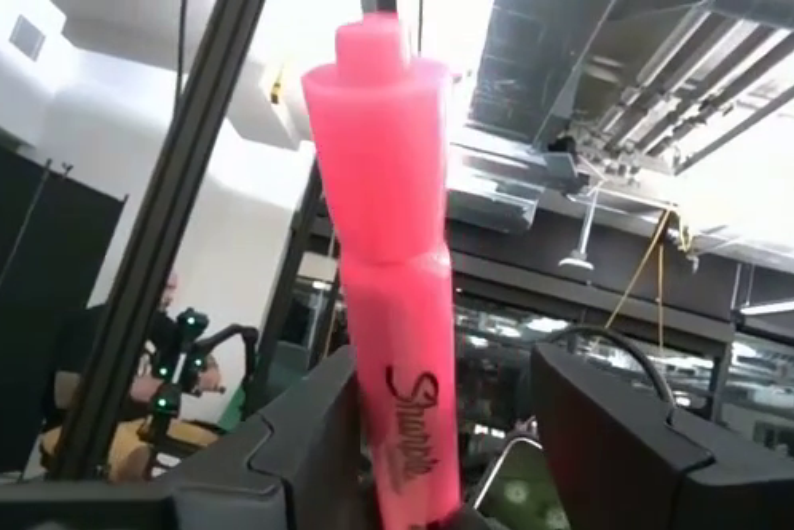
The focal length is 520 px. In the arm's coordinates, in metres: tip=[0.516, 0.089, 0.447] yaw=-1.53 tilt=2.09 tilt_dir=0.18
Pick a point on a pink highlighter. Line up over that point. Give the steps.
Pink highlighter: pixel (377, 93)
Where the gripper would land: (429, 500)
Offset right in the picture ≈ -0.021 m
Offset up in the picture ≈ -0.053 m (measured parallel to the ground, though from here the point appears above the landing spot)
Picture right, in the arm's axes = (cos(yaw), sin(yaw)) = (cos(-1.53), sin(-1.53)) = (0.041, -0.999)
Picture up, in the arm's axes = (-sin(yaw), cos(yaw)) = (0.999, 0.041)
Move = offset right × picture right + offset up × picture up = -0.021 × (0.041, -0.999) + (-0.053) × (0.999, 0.041) = (-0.054, 0.019) m
New position = tip + move = (0.516, 0.089) + (-0.054, 0.019) = (0.462, 0.108) m
Length of the move = √((-0.054)² + 0.019²) = 0.057 m
Lined up before the move (within 0.02 m)? 0.057 ≥ 0.02, so no
